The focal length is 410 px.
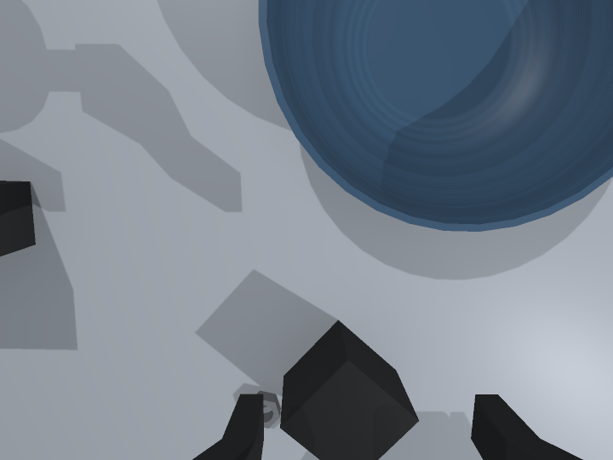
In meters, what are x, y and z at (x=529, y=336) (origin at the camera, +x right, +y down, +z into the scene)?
(0.124, 0.059, 0.228)

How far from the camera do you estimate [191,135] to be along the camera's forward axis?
205 mm

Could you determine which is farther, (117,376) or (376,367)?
(117,376)

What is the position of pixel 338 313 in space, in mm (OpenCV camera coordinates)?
(17, 45, 223)

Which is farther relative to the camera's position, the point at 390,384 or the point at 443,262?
the point at 443,262

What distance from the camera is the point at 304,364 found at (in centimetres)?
21.7

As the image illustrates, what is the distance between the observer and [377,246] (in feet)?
0.712

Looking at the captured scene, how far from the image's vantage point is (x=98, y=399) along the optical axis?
0.229m

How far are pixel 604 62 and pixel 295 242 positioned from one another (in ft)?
0.526

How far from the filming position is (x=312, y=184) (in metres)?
0.210

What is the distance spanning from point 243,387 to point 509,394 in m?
0.151

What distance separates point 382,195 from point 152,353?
15.2 centimetres

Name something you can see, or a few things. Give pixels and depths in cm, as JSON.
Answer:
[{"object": "bowl", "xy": [449, 102], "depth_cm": 20.1}, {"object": "nut", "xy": [274, 407], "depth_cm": 22.3}, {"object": "block", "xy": [345, 399], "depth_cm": 18.3}]

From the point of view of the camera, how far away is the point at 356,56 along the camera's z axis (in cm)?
19.5

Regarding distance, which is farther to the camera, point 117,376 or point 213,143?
point 117,376

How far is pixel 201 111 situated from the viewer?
0.666 feet

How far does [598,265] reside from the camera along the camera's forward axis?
0.221 metres

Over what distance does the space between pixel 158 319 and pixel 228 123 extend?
11.1 centimetres
